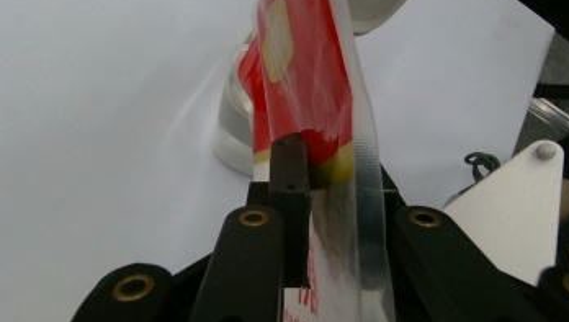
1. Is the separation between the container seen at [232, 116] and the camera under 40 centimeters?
Yes.
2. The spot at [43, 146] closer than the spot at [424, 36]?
Yes.
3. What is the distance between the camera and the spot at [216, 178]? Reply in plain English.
By my estimate, the spot at [216, 178] is 28 centimeters from the camera.
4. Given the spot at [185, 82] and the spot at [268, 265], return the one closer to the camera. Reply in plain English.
Of the spot at [185, 82] and the spot at [268, 265], the camera is closer to the spot at [268, 265].
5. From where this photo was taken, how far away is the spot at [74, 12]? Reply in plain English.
The spot at [74, 12] sits 29 centimeters from the camera.
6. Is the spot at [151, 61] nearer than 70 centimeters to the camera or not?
Yes.
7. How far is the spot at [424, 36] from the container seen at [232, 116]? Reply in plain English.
The distance separating the spot at [424, 36] and the container seen at [232, 116] is roughly 27 centimeters.
